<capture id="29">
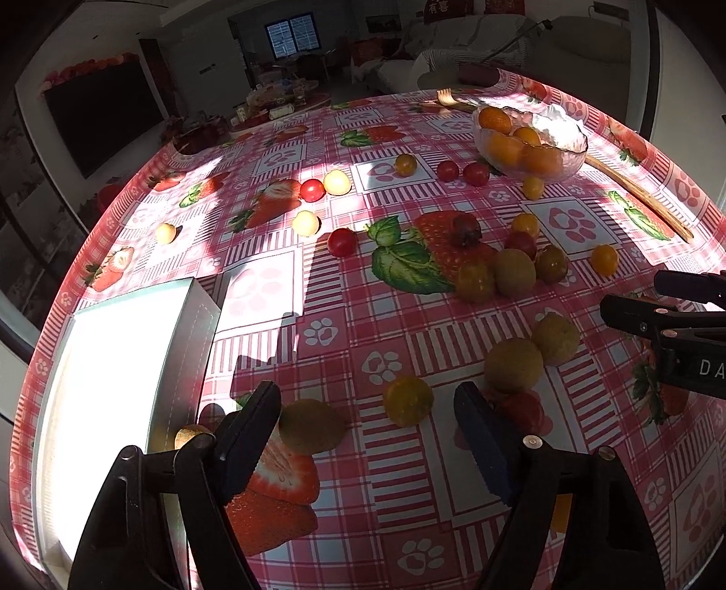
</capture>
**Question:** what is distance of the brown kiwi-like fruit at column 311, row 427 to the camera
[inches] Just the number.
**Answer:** 4.2

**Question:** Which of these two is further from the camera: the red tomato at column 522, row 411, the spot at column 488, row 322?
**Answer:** spot at column 488, row 322

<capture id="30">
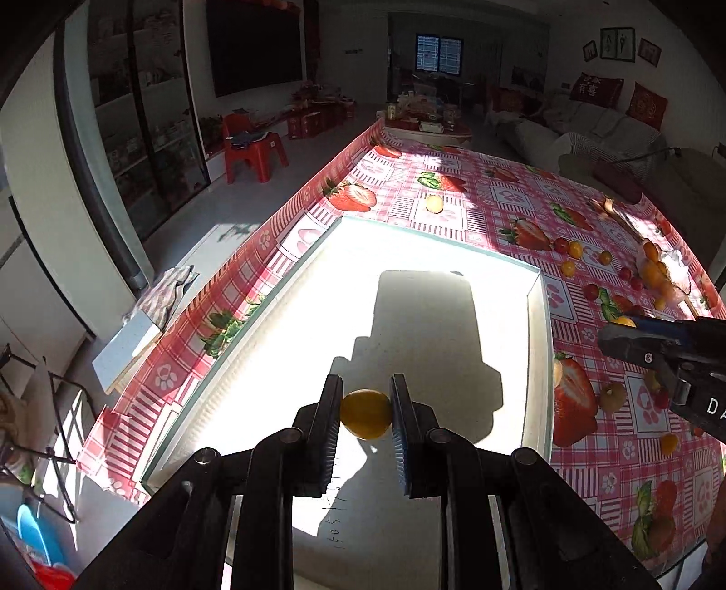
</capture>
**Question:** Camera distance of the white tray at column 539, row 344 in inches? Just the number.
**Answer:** 7.3

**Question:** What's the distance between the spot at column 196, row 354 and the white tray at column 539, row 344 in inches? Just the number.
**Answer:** 10.2

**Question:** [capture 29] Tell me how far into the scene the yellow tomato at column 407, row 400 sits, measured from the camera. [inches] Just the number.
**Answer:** 4.3

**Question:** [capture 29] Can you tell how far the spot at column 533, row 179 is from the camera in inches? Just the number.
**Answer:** 7.2

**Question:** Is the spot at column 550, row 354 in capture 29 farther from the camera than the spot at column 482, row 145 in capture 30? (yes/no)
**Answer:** no

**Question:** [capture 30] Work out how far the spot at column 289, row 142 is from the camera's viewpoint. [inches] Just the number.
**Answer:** 99.4

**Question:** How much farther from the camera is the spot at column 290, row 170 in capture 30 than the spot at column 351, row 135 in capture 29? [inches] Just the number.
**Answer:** 62.4

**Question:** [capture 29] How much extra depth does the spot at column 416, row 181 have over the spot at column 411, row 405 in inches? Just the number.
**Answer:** 4.8

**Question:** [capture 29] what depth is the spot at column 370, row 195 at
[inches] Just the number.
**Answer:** 8.9

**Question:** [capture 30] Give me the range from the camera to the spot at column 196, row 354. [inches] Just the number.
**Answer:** 7.0

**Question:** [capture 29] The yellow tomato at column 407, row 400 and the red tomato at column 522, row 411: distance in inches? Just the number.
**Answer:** 1.9

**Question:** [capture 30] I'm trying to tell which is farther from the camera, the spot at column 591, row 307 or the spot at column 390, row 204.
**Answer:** spot at column 390, row 204

